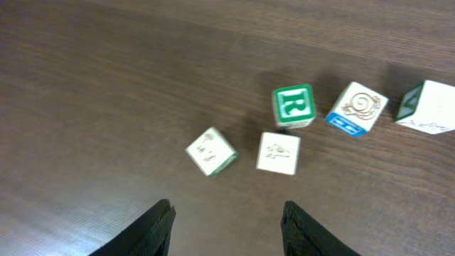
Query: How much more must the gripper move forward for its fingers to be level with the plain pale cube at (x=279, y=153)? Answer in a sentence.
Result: In the gripper's forward direction, the gap from the tips to the plain pale cube at (x=279, y=153) measures 8.8 centimetres.
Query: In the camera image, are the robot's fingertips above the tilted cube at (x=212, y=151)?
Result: Nope.
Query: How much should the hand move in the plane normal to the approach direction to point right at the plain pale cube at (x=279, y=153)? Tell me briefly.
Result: Go 4.3 centimetres to the right and 2.5 centimetres down.
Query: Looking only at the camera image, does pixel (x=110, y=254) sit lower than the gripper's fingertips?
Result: Yep.
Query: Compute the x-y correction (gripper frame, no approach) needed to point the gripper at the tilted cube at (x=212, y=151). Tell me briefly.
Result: Move 1.2 centimetres to the left and 2.8 centimetres down.
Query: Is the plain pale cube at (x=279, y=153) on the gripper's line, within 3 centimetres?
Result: Nope
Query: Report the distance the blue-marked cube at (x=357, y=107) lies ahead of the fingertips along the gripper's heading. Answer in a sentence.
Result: The along-axis distance from the fingertips to the blue-marked cube at (x=357, y=107) works out to 10.0 centimetres.
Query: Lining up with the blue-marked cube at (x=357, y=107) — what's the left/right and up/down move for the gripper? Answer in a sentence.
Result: Aligning the claw with the blue-marked cube at (x=357, y=107) in the gripper's own frame takes 10.3 centimetres to the right and 1.0 centimetres up.
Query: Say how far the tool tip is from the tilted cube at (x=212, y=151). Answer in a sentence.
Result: From the end effector fingertips to the tilted cube at (x=212, y=151) it is 10.2 centimetres.
